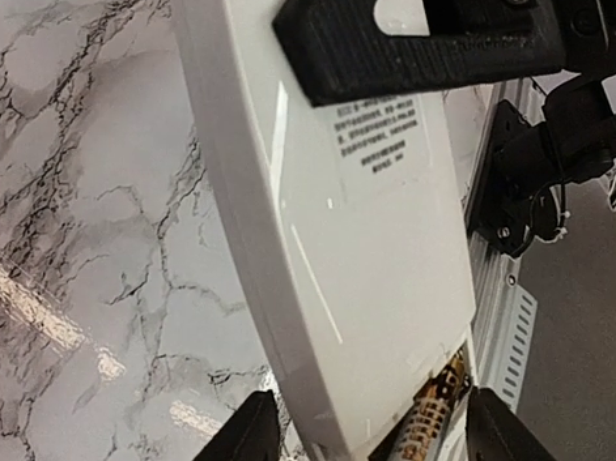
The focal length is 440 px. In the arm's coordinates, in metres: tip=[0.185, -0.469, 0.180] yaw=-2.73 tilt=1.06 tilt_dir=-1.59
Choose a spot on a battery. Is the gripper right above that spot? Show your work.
Battery: pixel (424, 432)
Going straight down, the gripper lands at: (372, 412)
Error right in the image ≈ 0.004 m
Error up in the image ≈ -0.005 m
Image right, in the arm's axes = (cos(yaw), sin(yaw)) = (cos(-2.73), sin(-2.73)) = (-0.916, -0.400)
Image up, in the arm's axes = (-sin(yaw), cos(yaw)) = (0.400, -0.916)
Move = error right * image right + error up * image up = 0.004 * (-0.916, -0.400) + (-0.005) * (0.400, -0.916) = (-0.006, 0.003) m
New position = tip + move = (0.185, -0.469) + (-0.006, 0.003) = (0.179, -0.466) m
Length of the move = sqrt((-0.006)^2 + 0.003^2) = 0.007 m
Lined up (within 0.02 m)? 0.007 < 0.02, so yes
